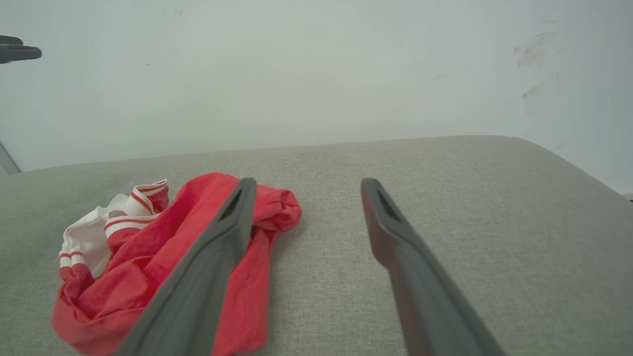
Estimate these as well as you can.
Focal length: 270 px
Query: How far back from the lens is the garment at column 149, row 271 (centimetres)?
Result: 18.1 cm.
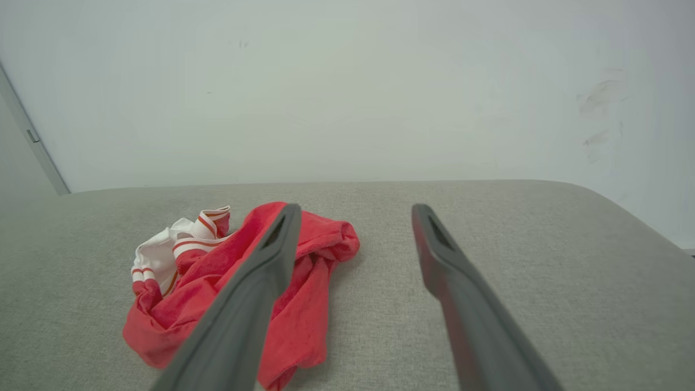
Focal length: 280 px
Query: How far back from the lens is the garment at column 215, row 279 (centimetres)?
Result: 22.1 cm.
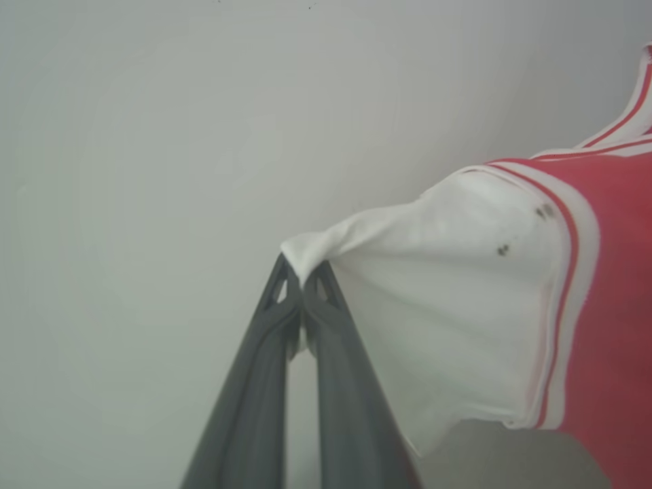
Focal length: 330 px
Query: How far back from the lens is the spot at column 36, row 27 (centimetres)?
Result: 25.5 cm.
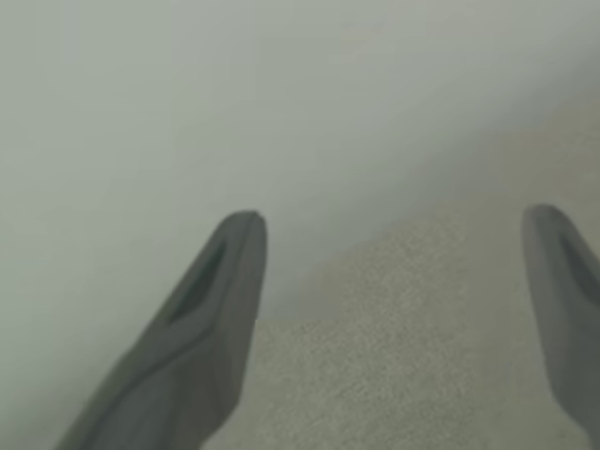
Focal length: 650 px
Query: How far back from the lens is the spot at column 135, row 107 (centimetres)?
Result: 45.7 cm.
